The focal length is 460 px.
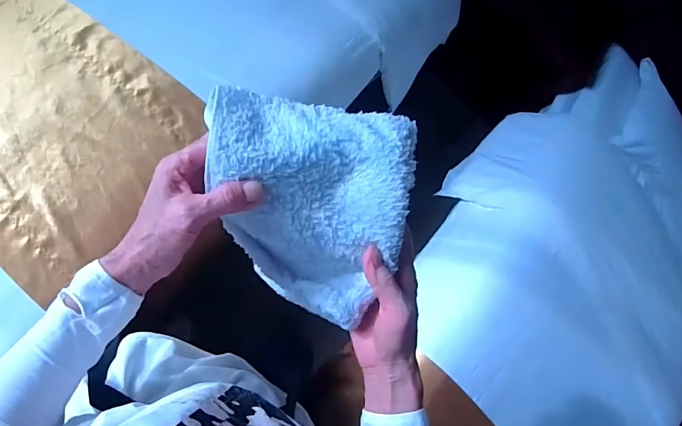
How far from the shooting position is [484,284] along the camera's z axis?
1021 mm

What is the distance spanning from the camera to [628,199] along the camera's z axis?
4.051 ft

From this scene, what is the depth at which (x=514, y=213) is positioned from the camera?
1123 millimetres

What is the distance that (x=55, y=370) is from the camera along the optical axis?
27.9 cm

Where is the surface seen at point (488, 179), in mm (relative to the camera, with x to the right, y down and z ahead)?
(395, -98, 1192)

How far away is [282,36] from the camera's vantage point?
950 mm

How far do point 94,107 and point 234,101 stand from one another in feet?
1.925

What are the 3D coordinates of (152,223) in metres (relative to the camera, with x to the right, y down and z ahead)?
(-0.132, 0.005, 0.307)

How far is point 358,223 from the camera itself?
0.361 metres

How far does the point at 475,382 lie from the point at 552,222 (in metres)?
0.468

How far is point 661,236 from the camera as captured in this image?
4.155ft

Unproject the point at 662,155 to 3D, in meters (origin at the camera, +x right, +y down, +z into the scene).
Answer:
(1.117, -0.242, 1.296)

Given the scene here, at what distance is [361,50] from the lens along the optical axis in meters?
1.013

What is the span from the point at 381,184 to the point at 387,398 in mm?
185

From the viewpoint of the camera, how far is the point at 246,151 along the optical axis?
322 millimetres

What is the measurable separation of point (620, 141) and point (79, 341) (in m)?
1.467

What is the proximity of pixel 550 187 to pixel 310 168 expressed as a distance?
1.009 m
